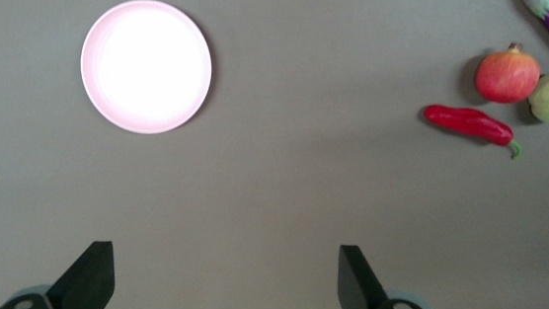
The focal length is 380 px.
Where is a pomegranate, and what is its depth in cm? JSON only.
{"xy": [508, 74], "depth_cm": 53.4}
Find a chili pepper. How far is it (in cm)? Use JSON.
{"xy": [472, 122], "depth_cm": 57.9}
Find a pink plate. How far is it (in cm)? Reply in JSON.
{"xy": [145, 54], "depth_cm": 59.3}
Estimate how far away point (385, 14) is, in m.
0.585
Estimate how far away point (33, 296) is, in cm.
11.1
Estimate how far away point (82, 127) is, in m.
0.621
